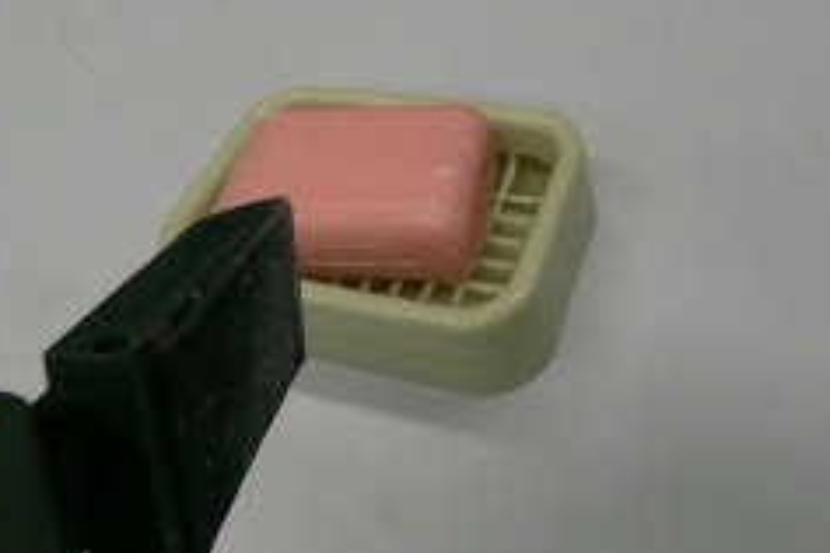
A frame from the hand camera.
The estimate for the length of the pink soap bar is 3.1 inches.
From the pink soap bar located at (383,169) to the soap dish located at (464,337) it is 2.1 inches.
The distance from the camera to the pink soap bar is 8.6 inches.
